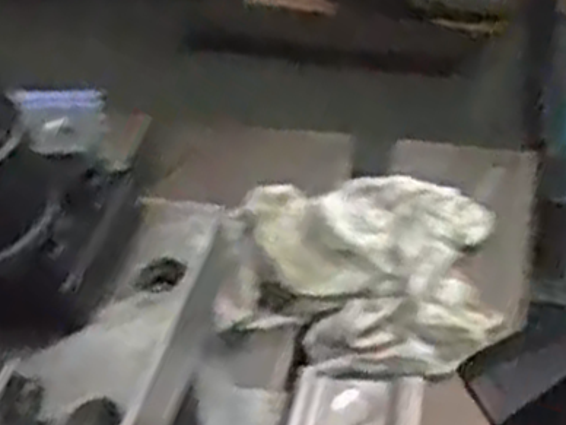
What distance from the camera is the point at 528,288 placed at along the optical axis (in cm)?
88.6

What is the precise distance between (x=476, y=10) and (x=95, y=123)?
6.921 feet

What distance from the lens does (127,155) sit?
888 mm

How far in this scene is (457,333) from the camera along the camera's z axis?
0.727 metres

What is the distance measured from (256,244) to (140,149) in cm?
18.0

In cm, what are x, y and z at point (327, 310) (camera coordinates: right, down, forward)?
(3.0, 6.5, 76.3)

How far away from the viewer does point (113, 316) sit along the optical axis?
488 mm

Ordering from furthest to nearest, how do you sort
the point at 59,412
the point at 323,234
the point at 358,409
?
the point at 323,234, the point at 358,409, the point at 59,412

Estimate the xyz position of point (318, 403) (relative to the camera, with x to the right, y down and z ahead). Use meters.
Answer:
(0.022, 0.112, 0.683)

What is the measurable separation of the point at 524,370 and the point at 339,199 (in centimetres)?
29.6

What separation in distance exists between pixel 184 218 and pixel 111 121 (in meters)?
0.368

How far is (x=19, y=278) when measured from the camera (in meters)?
0.476

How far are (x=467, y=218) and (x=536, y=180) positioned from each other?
102 millimetres

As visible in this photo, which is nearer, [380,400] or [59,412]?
[59,412]

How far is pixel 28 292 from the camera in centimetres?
47.7

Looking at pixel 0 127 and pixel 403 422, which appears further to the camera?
pixel 403 422

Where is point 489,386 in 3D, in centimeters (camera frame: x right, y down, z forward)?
(8.8, 7.4, 48.8)

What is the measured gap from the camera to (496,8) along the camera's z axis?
274.2 cm

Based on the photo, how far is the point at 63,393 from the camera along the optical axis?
454 mm

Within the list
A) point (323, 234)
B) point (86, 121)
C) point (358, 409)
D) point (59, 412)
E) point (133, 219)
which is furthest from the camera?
point (86, 121)

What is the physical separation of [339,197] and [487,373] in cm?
29.1

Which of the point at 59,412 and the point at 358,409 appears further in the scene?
the point at 358,409

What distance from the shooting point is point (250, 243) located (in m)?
0.773
